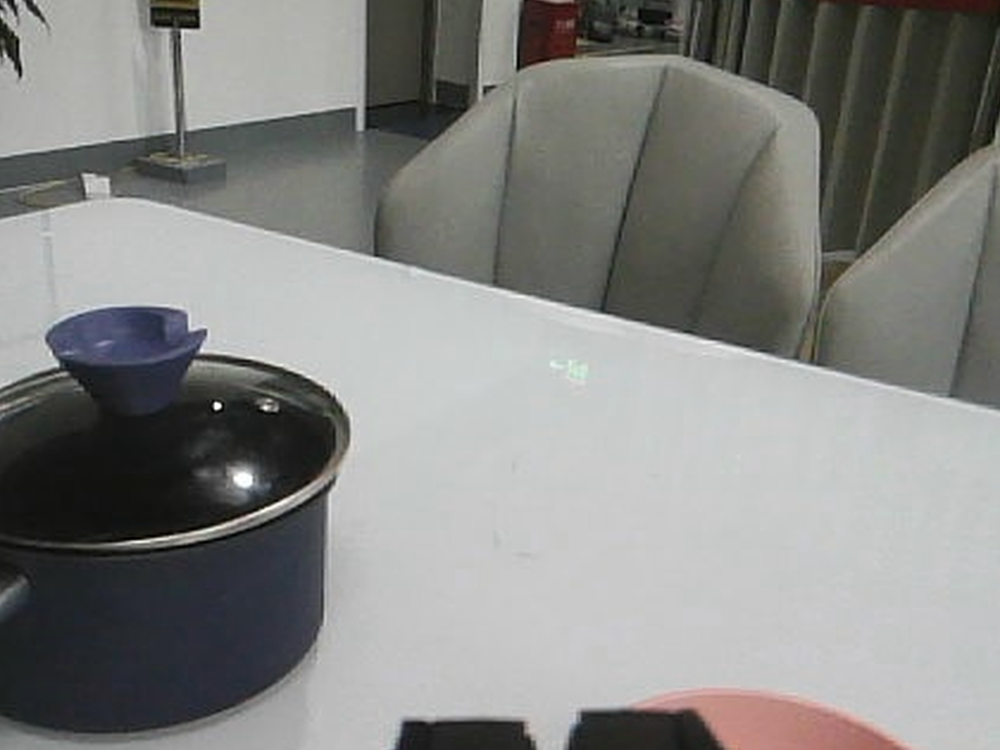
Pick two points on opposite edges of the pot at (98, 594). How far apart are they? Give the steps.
Physical span ~ 16.4 cm
Edge pixels: (24, 720), (102, 311)
Span in pixels = sqrt((102 - 24)**2 + (720 - 311)**2) = 416 px
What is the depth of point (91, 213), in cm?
112.3
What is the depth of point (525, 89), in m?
1.264
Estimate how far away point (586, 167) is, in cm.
126.3
